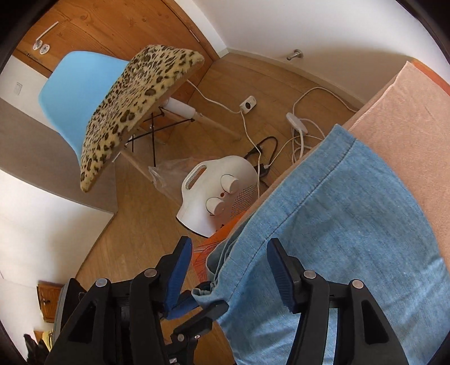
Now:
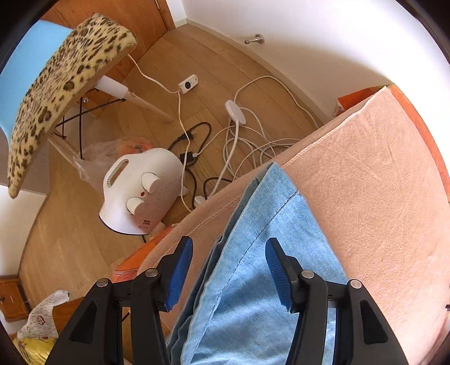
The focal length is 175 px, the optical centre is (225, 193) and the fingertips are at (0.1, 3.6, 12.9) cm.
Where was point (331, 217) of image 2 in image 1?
[397, 166]
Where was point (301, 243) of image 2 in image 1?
[375, 180]
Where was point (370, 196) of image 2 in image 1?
[423, 148]
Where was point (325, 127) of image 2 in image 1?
[371, 100]
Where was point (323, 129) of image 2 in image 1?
[370, 102]
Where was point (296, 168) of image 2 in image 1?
[359, 131]
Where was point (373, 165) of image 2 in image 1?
[417, 123]
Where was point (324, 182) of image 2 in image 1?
[383, 139]
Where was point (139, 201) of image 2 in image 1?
[219, 201]
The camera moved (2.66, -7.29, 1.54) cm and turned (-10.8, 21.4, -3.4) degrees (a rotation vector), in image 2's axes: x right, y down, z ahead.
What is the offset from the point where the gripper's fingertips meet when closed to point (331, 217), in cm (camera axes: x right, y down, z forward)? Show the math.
Match in image 1: (397, 166)
Lens distortion: too large to triangulate
Depth by eye ≈ 15.7 cm
Right of the camera ≈ 11.1 cm
Down from the camera ≈ 2.5 cm
From the fingertips = (right, down, depth) - fingertips = (11.1, 2.5, 15.7) - (0.1, 3.6, 12.9) = (11.0, -1.1, 2.8) cm
Would closing now pinch that exact spot? no
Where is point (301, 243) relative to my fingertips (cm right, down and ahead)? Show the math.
Match in image 1: (375, 180)
Lens distortion: large, but it mostly cancels out here
With the camera's turn undone = (375, 180) rotated by (10.8, -21.4, 3.4) degrees = (289, 157)
Shift in y = 157 - 243 = -86 px
Pixels from centre = 157 - 193 = -36 px
Depth = (focal length × move down - pixels from centre × move ahead) / shift = (175 × (-7.29) - (-36) × 1.54) / (-86) = (-1275.75 - (-55.44)) / (-86) = -1220.31 / (-86) = 14.2 cm
Right of the camera ≈ 6.9 cm
Down from the camera ≈ 4.5 cm
From the fingertips = (right, down, depth) - fingertips = (6.9, 4.5, 14.2) - (0.1, 3.6, 12.9) = (6.8, 0.9, 1.3) cm
Would closing now pinch that exact spot? no
